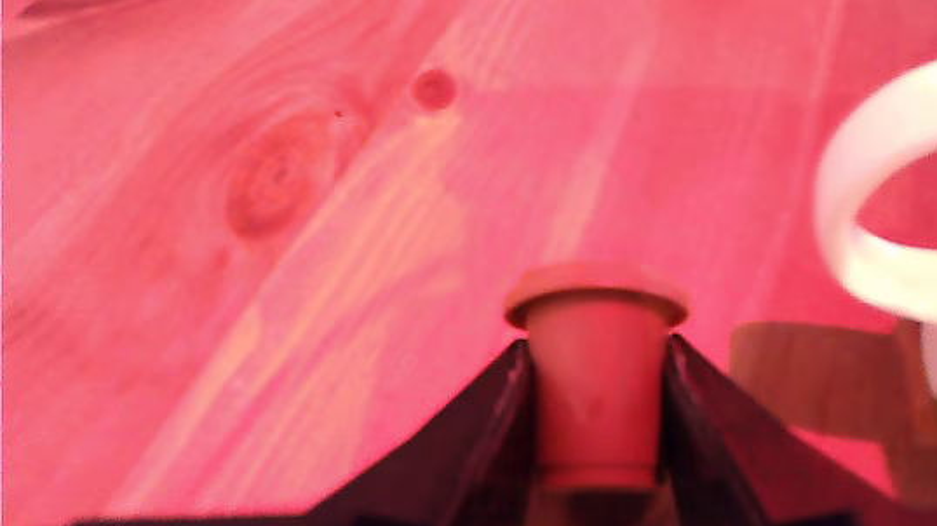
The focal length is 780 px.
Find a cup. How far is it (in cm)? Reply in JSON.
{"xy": [598, 319], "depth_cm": 11.1}
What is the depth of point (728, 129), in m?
0.189
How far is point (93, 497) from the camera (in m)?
0.125
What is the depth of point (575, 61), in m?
0.199
